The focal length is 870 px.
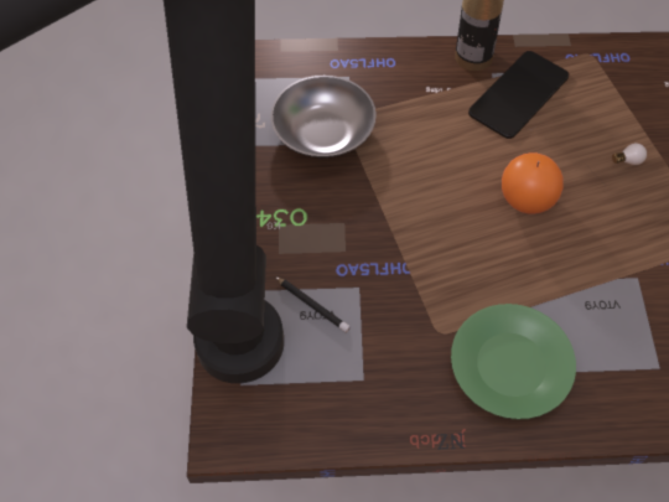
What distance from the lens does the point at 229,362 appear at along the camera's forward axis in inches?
38.94

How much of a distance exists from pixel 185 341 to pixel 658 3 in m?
1.54

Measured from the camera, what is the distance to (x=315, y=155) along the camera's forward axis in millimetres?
1140

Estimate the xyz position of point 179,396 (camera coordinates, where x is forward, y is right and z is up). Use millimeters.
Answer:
(1730, -305, -285)

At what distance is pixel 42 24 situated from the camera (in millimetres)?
528

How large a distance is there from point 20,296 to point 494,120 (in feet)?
3.71

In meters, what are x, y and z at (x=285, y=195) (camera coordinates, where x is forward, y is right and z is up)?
(1.152, -0.064, 0.074)

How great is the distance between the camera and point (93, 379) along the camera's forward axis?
1.75 m

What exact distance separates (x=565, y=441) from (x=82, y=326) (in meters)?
1.15

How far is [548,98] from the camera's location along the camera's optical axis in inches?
48.15

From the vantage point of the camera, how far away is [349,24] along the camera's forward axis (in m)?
2.26

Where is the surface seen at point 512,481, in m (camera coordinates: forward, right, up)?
(1.625, 0.335, -0.434)

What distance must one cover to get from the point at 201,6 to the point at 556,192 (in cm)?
65.0

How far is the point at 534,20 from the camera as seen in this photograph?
89.02 inches

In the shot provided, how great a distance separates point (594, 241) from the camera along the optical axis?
3.624 ft

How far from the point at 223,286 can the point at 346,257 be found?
27.2 centimetres

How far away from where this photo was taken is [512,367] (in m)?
1.01
